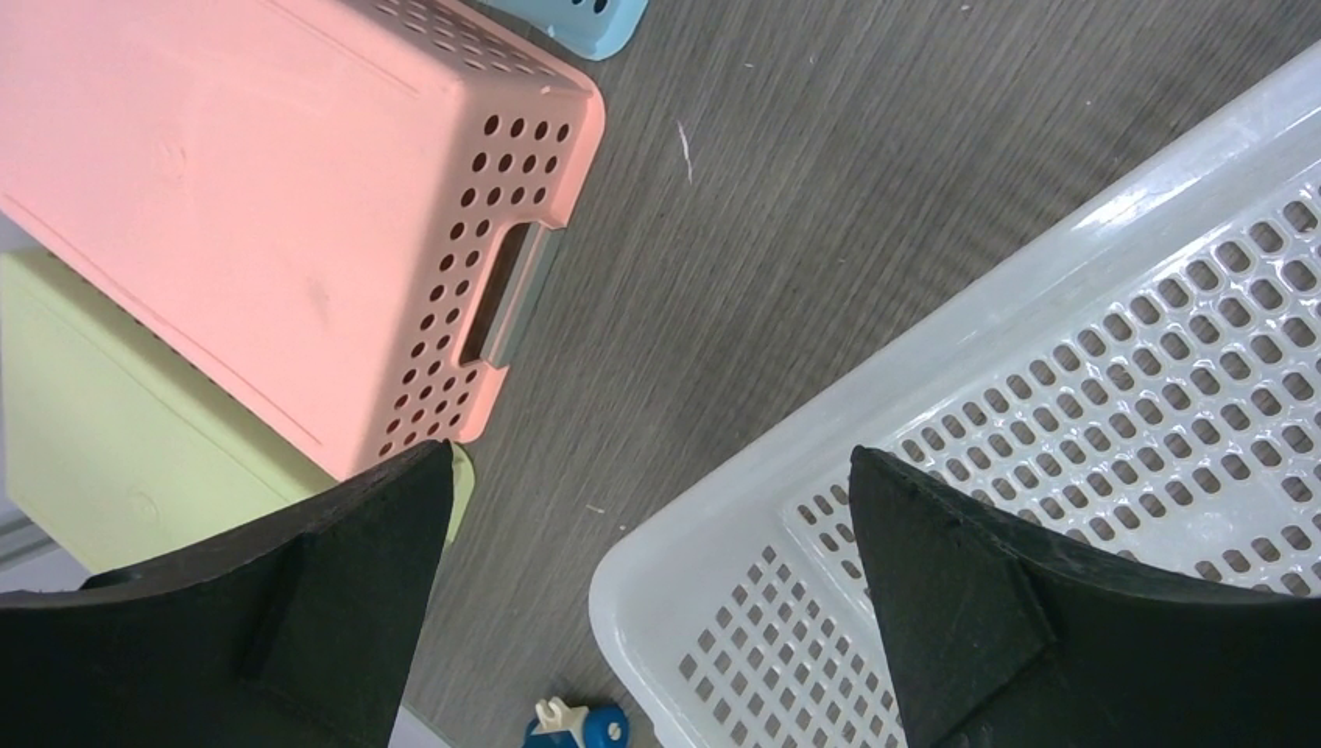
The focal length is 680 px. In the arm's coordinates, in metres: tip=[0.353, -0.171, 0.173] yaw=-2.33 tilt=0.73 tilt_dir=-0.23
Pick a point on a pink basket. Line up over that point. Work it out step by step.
Pink basket: pixel (295, 164)
Spot straight below the gripper: (805, 333)
Gap right in the picture: about -0.186 m
Gap up in the picture: about 0.070 m
Picture right, in the arm's axes = (cos(yaw), sin(yaw)) = (cos(-2.33), sin(-2.33)) = (-0.688, -0.725)
Picture up, in the arm's axes = (-sin(yaw), cos(yaw)) = (0.725, -0.688)
Move = gap right * picture right + gap up * picture up = -0.186 * (-0.688, -0.725) + 0.070 * (0.725, -0.688) = (0.179, 0.087) m
New position = tip + move = (0.353, -0.171) + (0.179, 0.087) = (0.532, -0.084) m
Length of the move = sqrt(0.179^2 + 0.087^2) = 0.199 m
Already lined up (within 0.02 m)? 0.199 >= 0.02, so no
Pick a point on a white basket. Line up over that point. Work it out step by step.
White basket: pixel (1099, 390)
Spot straight below the gripper: (805, 333)
Gap right in the picture: about 0.111 m
Gap up in the picture: about -0.014 m
Picture right, in the arm's axes = (cos(yaw), sin(yaw)) = (cos(-2.33), sin(-2.33)) = (-0.688, -0.725)
Picture up, in the arm's axes = (-sin(yaw), cos(yaw)) = (0.725, -0.688)
Move = gap right * picture right + gap up * picture up = 0.111 * (-0.688, -0.725) + (-0.014) * (0.725, -0.688) = (-0.087, -0.071) m
New position = tip + move = (0.353, -0.171) + (-0.087, -0.071) = (0.266, -0.242) m
Length of the move = sqrt((-0.087)^2 + (-0.071)^2) = 0.112 m
Already lined up (within 0.02 m)? 0.112 >= 0.02, so no
